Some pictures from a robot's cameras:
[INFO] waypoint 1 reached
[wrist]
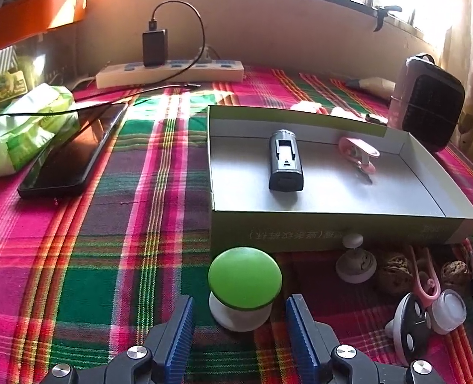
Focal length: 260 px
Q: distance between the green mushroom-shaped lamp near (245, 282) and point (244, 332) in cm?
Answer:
3.3 cm
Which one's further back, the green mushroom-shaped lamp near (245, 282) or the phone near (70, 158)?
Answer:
the phone
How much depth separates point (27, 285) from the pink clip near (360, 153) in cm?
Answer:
11.7 cm
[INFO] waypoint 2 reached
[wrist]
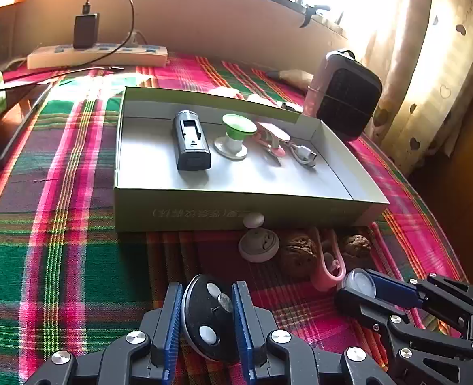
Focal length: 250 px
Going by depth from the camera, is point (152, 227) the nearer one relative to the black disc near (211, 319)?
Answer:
no
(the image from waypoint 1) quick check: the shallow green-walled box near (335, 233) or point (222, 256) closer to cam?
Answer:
point (222, 256)
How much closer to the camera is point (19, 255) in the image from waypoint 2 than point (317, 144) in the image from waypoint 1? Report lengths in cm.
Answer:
16.9 cm
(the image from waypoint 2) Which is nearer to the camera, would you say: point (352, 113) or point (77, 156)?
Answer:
point (77, 156)
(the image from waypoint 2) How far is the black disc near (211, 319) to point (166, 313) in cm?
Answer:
2.3 cm
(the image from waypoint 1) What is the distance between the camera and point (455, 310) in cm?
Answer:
11.3 cm
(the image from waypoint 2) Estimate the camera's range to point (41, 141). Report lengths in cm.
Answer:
17.0 cm
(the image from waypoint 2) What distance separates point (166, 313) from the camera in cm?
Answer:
8.5 cm
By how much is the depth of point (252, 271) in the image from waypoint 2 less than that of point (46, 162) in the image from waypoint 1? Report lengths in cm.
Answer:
5.3 cm
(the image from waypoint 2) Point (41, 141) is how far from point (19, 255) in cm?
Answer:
11.9 cm
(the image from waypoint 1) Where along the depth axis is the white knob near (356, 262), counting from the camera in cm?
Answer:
13.8 cm
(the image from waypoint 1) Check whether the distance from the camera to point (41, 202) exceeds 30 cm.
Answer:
no
